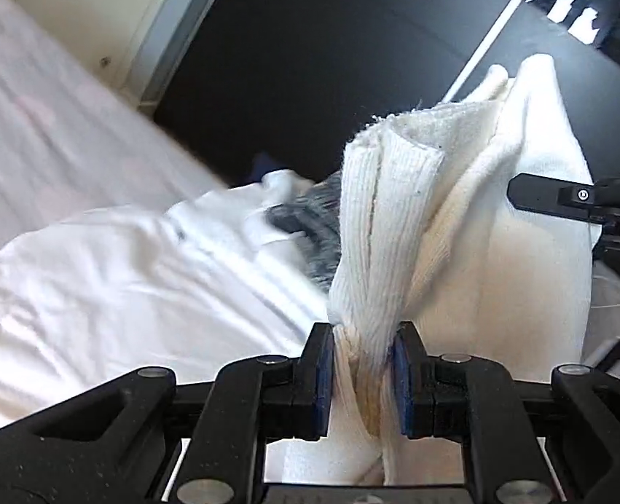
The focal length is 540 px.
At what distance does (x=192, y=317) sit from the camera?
32.1cm

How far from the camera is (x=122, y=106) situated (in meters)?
0.721

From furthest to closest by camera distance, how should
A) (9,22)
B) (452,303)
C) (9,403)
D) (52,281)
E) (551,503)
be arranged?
(9,22)
(52,281)
(9,403)
(452,303)
(551,503)

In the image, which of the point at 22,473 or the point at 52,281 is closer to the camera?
the point at 22,473

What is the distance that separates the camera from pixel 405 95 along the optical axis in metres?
1.459

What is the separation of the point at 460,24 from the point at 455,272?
1.388 meters

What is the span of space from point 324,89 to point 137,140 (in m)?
0.977

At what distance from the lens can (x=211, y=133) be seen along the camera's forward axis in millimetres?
1746

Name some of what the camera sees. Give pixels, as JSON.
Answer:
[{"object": "cream knitted garment", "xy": [399, 215]}]

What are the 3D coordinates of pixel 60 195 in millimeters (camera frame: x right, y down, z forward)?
(-246, -50, 491)

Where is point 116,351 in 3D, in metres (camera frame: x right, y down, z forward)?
(-0.102, 0.053, 0.270)

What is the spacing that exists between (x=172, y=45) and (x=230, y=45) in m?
0.208

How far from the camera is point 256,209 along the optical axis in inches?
19.74

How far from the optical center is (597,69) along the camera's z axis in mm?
1221

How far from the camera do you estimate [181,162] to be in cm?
69.3

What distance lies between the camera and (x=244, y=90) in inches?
65.05

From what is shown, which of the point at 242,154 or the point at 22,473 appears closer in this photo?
the point at 22,473

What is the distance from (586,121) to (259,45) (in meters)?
0.996
